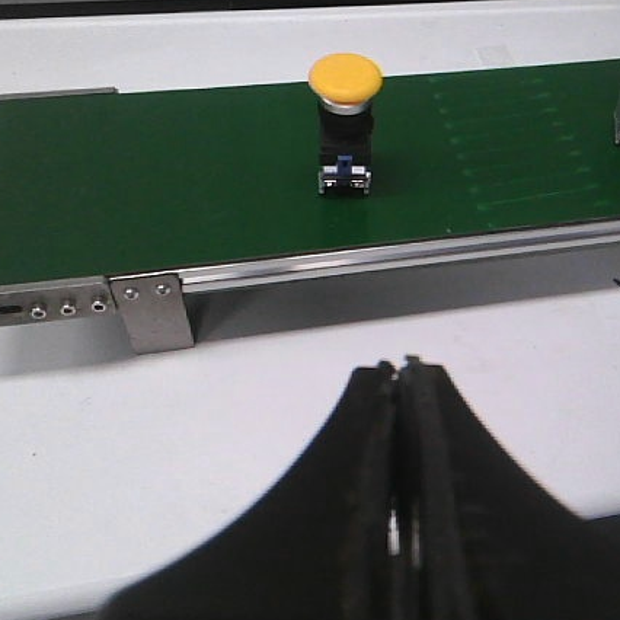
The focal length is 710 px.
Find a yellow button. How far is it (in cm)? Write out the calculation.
Location: (345, 77)
Edge pixels: (309, 79), (382, 79)
Span in the image = 382 - 309 = 73 px
Physical span ≈ 3.8 cm
Depth = focal length × physical span / span in the image = 710 × 3.8 / 73 = 37.0 cm
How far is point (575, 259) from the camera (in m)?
0.485
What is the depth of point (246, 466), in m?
0.377
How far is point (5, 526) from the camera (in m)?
0.350
